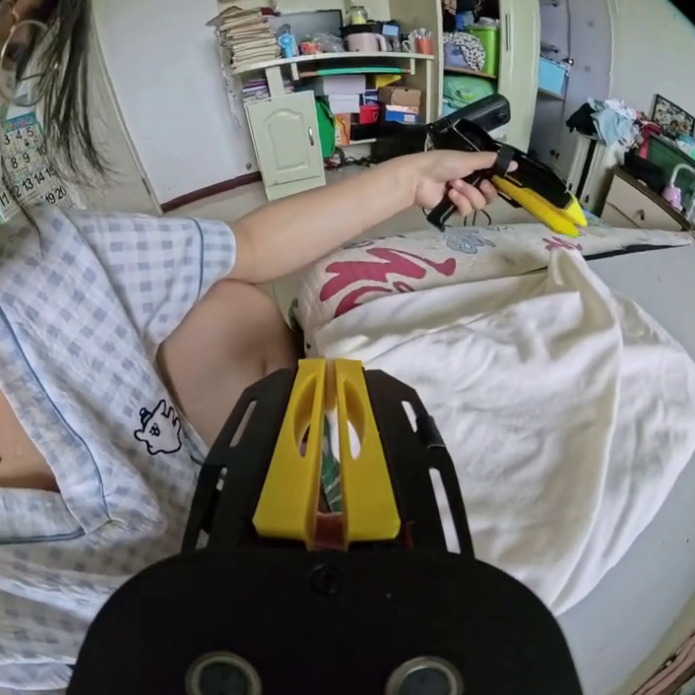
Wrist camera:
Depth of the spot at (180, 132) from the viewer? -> 1.562 m.
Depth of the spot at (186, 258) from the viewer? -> 0.247 m.
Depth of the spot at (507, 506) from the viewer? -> 0.162 m.
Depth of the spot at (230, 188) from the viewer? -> 2.100 m.
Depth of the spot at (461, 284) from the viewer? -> 0.275 m.
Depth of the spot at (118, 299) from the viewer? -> 0.201 m.
